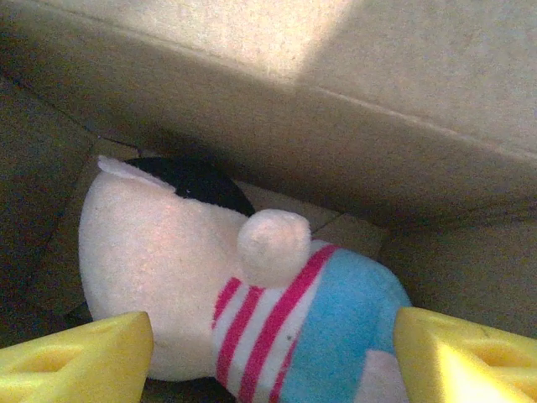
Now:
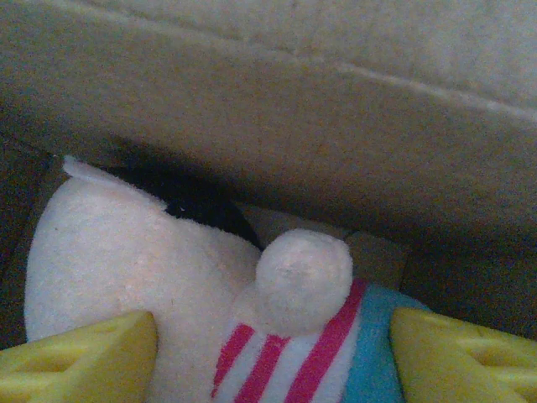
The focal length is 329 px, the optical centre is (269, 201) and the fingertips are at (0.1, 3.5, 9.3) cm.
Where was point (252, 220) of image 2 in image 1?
[250, 197]
